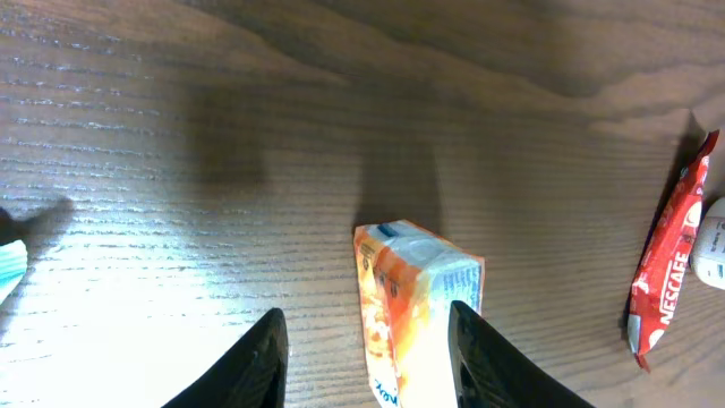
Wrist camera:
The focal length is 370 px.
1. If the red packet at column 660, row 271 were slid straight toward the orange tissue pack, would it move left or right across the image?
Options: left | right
left
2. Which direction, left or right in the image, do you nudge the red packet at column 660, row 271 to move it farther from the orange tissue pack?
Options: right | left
right
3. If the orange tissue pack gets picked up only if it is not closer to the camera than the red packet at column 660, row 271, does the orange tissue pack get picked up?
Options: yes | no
no
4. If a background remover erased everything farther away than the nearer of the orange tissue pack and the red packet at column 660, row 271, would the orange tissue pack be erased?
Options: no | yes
no
